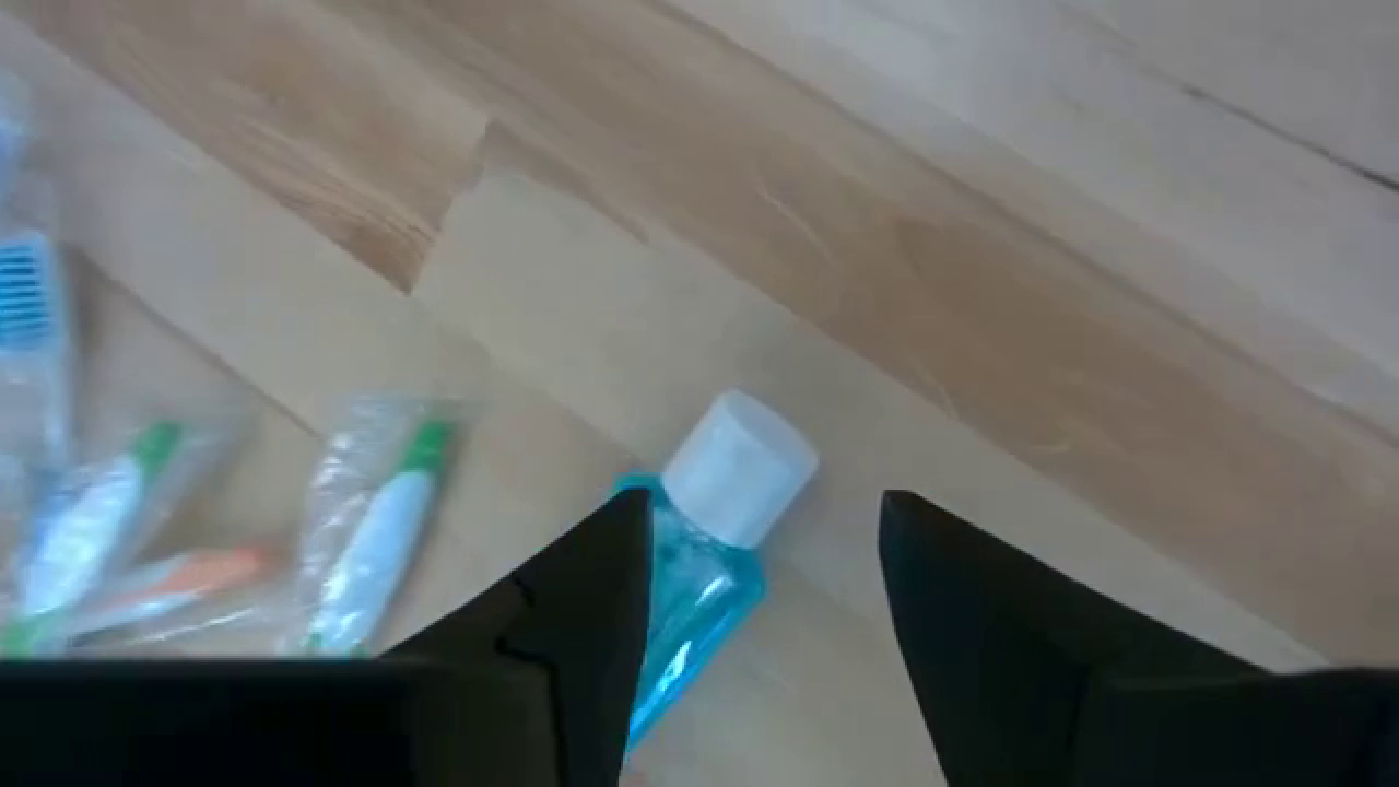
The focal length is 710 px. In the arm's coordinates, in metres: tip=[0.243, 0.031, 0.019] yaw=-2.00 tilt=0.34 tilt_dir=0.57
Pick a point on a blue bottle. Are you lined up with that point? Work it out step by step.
Blue bottle: pixel (698, 573)
Spot straight below the gripper: (793, 469)
Gap right in the picture ≈ -0.019 m
Gap up in the picture ≈ -0.024 m
Picture right, in the arm's axes = (cos(yaw), sin(yaw)) = (cos(-2.00), sin(-2.00)) = (-0.416, -0.909)
Picture up, in the arm's axes = (-sin(yaw), cos(yaw)) = (0.909, -0.416)
Move = gap right × picture right + gap up × picture up = -0.019 × (-0.416, -0.909) + (-0.024) × (0.909, -0.416) = (-0.014, 0.027) m
Target = tip + move = (0.243, 0.031) + (-0.014, 0.027) = (0.229, 0.058) m
Distance to move = √((-0.014)² + 0.027²) = 0.030 m
Lined up (within 0.02 m)? 0.030 ≥ 0.02, so no
